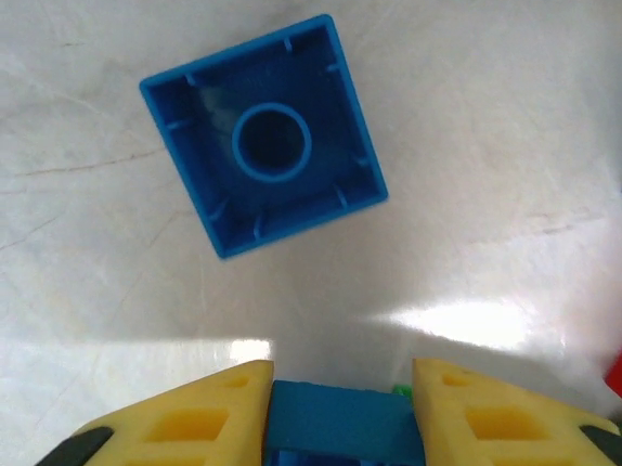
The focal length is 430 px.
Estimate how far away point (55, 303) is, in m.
0.097
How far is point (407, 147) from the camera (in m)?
0.096
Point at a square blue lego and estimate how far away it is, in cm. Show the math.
Pixel: (285, 170)
Edge pixels: (233, 46), (300, 230)
Apparent size = √((300 - 233)² + (230 - 46)²) = 196 px
Physical size ≈ 3.1 cm
Depth = focal length × physical size / apparent size = 430 × 3.1 / 196 = 6.8 cm
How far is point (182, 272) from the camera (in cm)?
9.9
